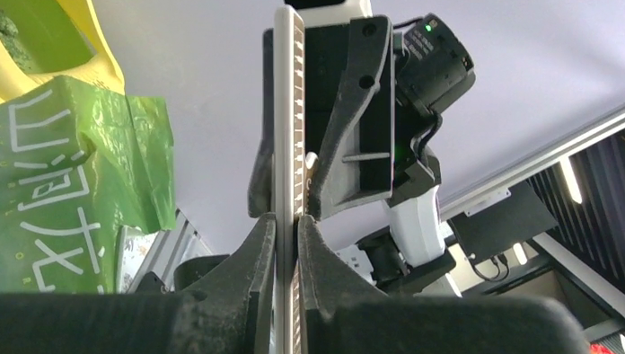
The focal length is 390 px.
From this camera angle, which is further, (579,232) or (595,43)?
(579,232)

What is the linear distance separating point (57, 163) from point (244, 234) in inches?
23.38

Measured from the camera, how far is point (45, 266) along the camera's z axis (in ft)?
0.71

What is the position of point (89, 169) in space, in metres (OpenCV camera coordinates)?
(-0.146, -0.005, 0.244)

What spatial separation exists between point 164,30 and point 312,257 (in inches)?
26.17

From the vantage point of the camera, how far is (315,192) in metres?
0.16

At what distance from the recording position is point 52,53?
0.57 metres

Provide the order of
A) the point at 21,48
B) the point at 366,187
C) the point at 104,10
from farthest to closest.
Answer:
1. the point at 104,10
2. the point at 21,48
3. the point at 366,187

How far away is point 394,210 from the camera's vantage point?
0.42m

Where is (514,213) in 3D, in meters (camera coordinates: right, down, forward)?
(0.463, 0.084, 0.909)

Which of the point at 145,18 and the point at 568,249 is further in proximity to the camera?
the point at 568,249

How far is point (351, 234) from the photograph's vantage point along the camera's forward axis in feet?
2.75

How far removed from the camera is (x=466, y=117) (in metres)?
0.75

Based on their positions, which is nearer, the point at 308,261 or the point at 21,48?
the point at 308,261

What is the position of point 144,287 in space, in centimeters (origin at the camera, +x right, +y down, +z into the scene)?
(-24.4, 16.1, 54.7)

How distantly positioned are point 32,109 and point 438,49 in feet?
0.94

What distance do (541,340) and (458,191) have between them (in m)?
0.83

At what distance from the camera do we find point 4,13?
54.8cm

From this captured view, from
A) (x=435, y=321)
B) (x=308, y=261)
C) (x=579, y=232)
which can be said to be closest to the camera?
(x=435, y=321)

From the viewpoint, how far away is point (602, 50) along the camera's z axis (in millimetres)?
714

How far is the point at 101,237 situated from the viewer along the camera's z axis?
23.4 cm

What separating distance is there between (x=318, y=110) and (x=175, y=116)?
21.38 inches

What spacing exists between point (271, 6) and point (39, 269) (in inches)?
22.38
